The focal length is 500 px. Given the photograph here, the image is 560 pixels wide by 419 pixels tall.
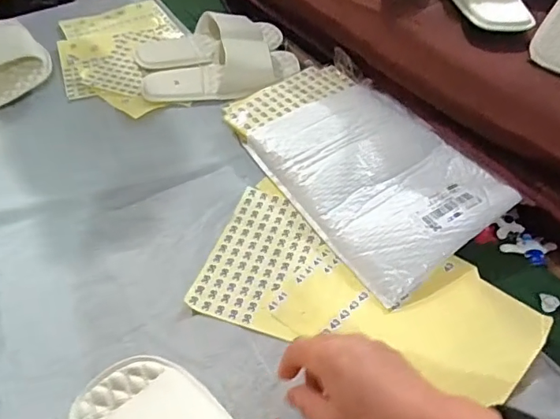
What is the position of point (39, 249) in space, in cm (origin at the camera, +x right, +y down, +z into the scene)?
(-25.7, 4.3, 53.6)

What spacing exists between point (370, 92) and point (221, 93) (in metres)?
0.204

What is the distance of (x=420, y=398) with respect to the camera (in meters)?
0.328

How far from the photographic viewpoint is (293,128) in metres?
0.611

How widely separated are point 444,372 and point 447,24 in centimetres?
42.6

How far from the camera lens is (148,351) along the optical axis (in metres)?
0.457

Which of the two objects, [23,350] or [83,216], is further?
[83,216]

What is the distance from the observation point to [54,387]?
0.437 metres

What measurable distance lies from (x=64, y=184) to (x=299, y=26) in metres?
0.413

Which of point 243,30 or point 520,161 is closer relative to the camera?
point 520,161

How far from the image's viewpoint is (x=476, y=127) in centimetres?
55.6

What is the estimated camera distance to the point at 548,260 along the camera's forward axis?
521mm

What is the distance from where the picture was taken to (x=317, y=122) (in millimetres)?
615

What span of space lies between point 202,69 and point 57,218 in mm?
308

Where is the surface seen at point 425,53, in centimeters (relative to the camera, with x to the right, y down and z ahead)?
(18.4, -19.8, 63.1)

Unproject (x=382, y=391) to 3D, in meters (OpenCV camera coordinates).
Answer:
(0.068, 0.121, 0.332)

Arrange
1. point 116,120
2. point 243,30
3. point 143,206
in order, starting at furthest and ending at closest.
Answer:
point 243,30 → point 116,120 → point 143,206

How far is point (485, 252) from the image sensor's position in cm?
53.0

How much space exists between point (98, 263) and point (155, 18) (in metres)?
0.497

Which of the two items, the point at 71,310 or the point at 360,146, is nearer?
the point at 71,310

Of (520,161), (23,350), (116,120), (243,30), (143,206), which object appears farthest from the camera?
(243,30)

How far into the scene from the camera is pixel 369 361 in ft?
1.152

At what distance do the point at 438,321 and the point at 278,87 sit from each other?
370mm
